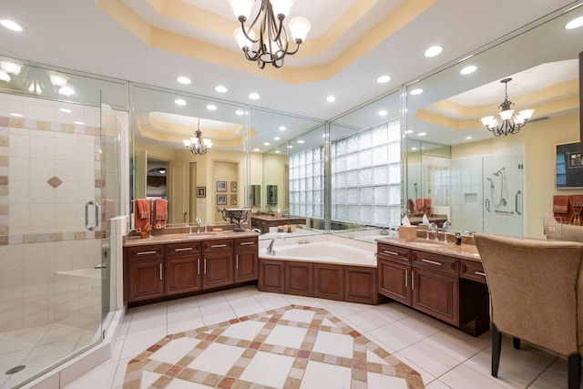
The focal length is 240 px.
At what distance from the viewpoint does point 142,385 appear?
167 centimetres

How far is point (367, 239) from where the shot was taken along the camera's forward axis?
3.74m

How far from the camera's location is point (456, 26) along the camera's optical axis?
2053 mm

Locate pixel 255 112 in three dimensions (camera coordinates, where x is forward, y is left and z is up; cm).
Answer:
(391, 59, 135)

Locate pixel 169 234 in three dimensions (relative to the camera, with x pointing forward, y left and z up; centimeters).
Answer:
(329, 168, -55)

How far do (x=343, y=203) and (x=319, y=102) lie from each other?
1836 mm

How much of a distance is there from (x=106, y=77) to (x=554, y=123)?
4663mm

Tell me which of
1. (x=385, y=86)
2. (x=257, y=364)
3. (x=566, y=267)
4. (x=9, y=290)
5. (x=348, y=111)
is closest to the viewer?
(x=566, y=267)

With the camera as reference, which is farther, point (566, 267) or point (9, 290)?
point (9, 290)

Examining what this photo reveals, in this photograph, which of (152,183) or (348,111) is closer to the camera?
(152,183)

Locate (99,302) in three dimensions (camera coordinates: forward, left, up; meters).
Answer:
(2.29, 1.85, -1.04)

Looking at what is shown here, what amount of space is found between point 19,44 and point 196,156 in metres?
1.97

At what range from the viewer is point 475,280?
2020mm

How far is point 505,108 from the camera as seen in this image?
2.29 metres

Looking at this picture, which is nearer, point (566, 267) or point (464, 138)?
point (566, 267)

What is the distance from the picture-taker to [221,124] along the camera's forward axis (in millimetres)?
3824

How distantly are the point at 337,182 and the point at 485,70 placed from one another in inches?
103

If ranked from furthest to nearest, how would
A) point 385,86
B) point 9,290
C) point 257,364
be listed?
1. point 385,86
2. point 9,290
3. point 257,364

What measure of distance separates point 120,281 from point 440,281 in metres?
3.32

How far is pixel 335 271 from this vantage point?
3.08m

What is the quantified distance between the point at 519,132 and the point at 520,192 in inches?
22.1

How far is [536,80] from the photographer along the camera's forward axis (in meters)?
2.10

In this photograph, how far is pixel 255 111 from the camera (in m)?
3.90
